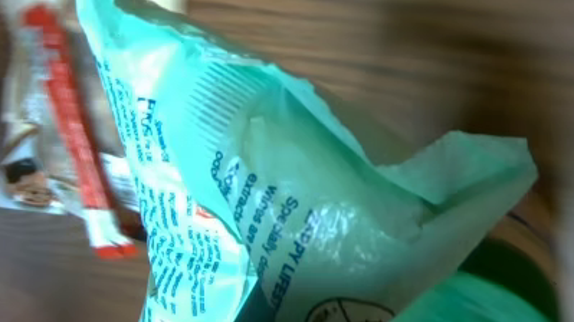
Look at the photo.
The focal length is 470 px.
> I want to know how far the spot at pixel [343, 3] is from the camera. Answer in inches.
Its depth is about 8.4 in.
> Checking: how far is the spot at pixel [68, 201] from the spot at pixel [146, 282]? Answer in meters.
My estimate is 0.090 m.
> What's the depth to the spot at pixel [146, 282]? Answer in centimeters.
Maybe 36.6 cm.
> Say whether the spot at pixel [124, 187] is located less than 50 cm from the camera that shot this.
yes
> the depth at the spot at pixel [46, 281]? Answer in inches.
17.1 in from the camera.
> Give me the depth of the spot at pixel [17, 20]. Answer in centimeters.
I'd estimate 28.8 cm.
